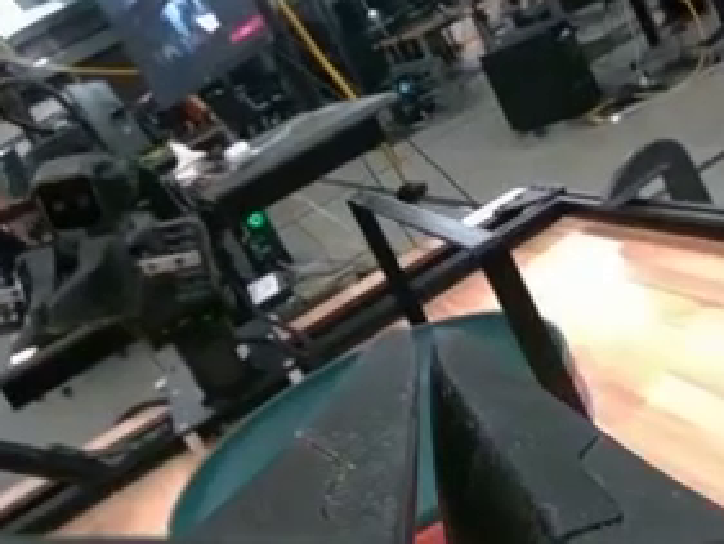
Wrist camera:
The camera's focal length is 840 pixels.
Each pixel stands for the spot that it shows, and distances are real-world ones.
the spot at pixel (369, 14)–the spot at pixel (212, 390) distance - 4.654m
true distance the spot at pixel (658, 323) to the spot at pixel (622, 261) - 0.125m
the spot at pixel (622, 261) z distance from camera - 0.671m
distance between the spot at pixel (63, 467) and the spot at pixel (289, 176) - 0.628m
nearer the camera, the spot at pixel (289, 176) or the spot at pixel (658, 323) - the spot at pixel (658, 323)
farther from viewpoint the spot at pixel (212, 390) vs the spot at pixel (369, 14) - the spot at pixel (369, 14)
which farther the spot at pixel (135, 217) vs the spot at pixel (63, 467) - the spot at pixel (63, 467)
